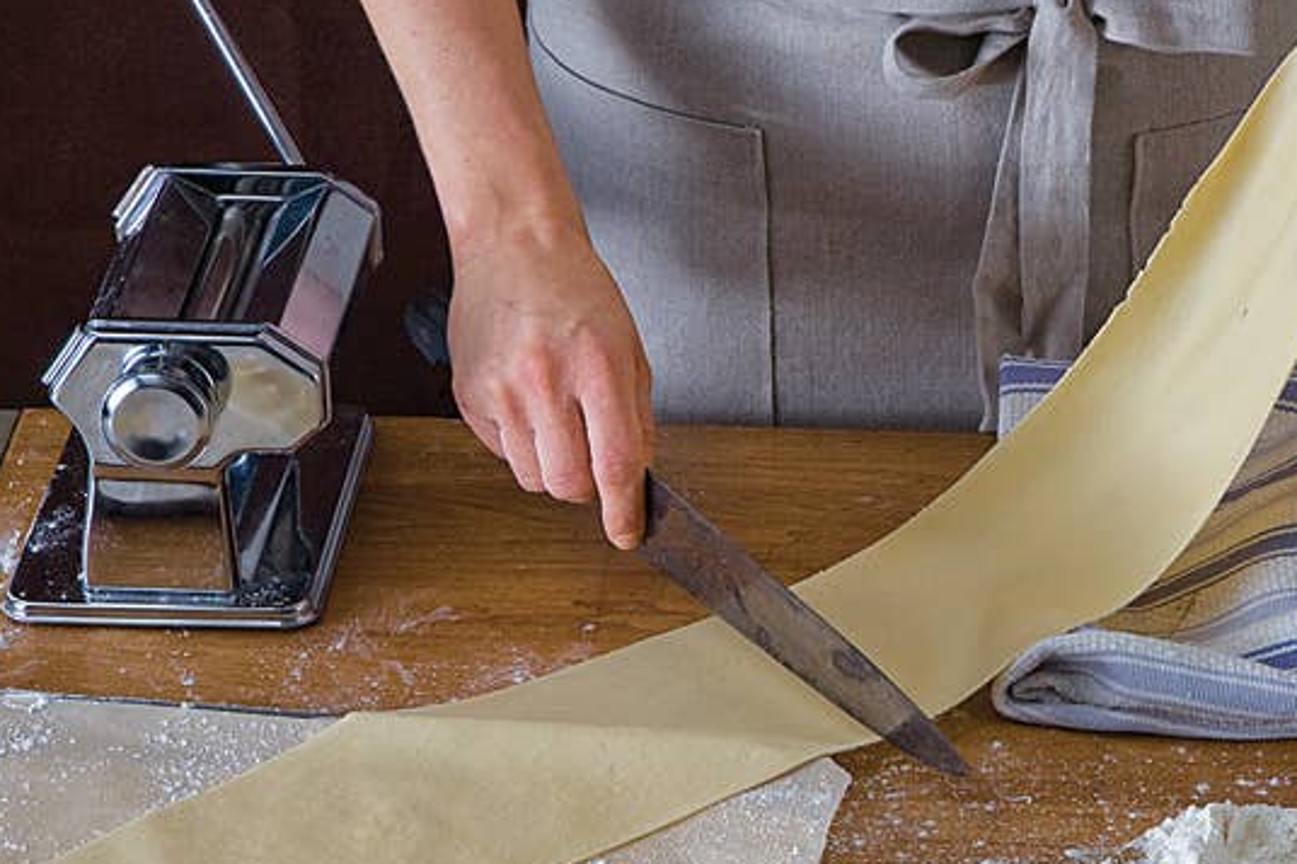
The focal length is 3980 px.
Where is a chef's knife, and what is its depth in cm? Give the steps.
Position in the image: (751, 596)
Endpoints: (407, 306), (964, 770)
Apparent size = √((964 − 407)² + (770 − 306)²) = 725 px
Physical size ≈ 26.8 cm
Distance = focal length × physical size / apparent size = 3980 × 26.8 / 725 = 147.1 cm
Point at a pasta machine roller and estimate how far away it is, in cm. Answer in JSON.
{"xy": [204, 381], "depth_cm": 145.5}
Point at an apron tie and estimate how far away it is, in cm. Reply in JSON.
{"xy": [1053, 124], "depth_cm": 165.2}
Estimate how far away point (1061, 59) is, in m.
1.641
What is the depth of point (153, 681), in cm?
148.5
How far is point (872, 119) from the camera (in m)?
1.681
